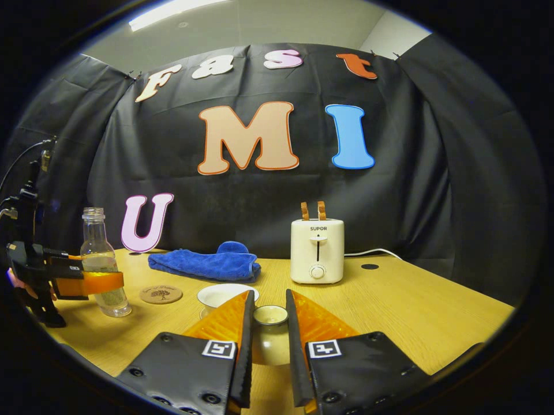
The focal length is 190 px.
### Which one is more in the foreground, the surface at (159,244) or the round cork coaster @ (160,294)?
the round cork coaster @ (160,294)

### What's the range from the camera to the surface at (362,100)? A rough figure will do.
about 616 millimeters

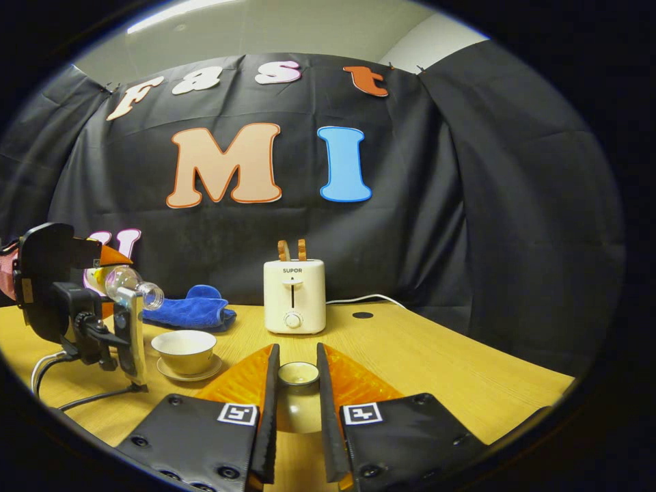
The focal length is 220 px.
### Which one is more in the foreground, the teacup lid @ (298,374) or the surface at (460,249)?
the teacup lid @ (298,374)

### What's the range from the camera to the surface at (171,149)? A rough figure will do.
about 567 millimeters

